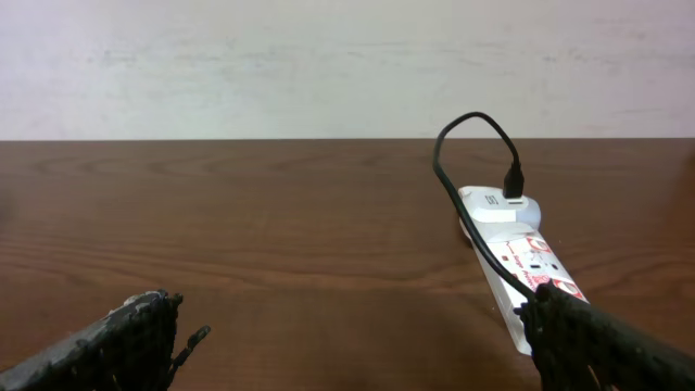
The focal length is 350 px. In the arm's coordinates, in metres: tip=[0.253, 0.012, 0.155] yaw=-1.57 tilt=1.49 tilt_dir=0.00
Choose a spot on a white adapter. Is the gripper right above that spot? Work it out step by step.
White adapter: pixel (505, 217)
Where the gripper would land: below the picture
Error right in the picture ≈ 0.146 m
Error up in the picture ≈ 0.213 m
Picture right, in the arm's axes = (cos(yaw), sin(yaw)) = (cos(-1.57), sin(-1.57)) = (0.001, -1.000)
Picture up, in the arm's axes = (-sin(yaw), cos(yaw)) = (1.000, 0.001)
Move = error right × picture right + error up × picture up = 0.146 × (0.001, -1.000) + 0.213 × (1.000, 0.001) = (0.213, -0.146) m
New position = tip + move = (0.253, 0.012) + (0.213, -0.146) = (0.466, -0.134) m
Distance to move = √(0.213² + (-0.146)²) = 0.258 m
Lined up (within 0.02 m)? 0.258 ≥ 0.02, so no
